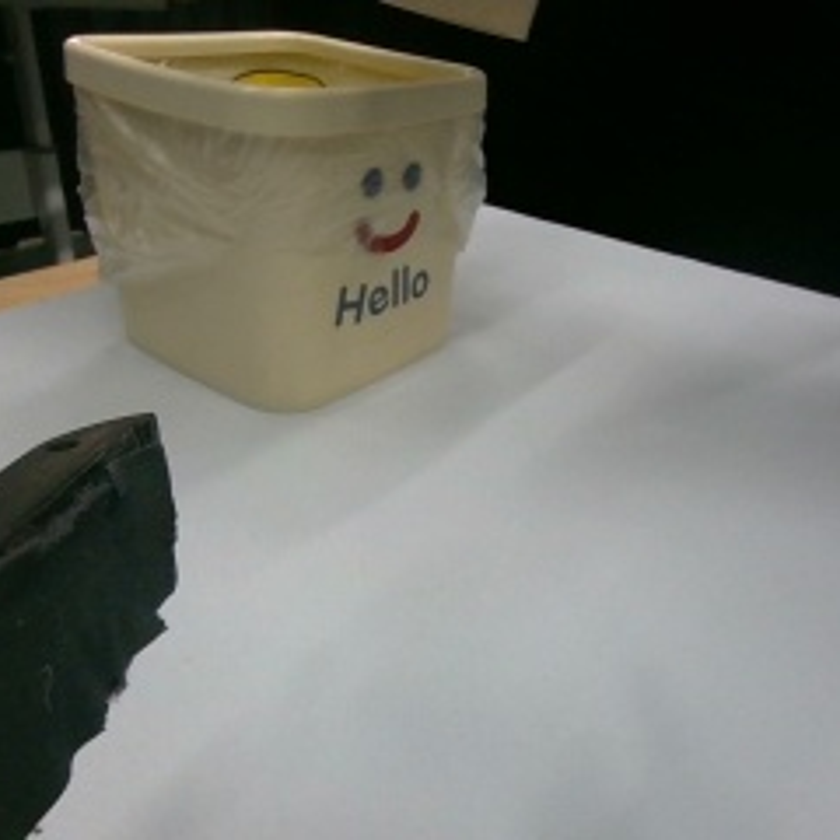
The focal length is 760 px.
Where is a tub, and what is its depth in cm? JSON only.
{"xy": [281, 211], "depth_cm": 31.8}
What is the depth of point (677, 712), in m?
0.238
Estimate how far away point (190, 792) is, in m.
0.200
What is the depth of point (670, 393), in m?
0.427
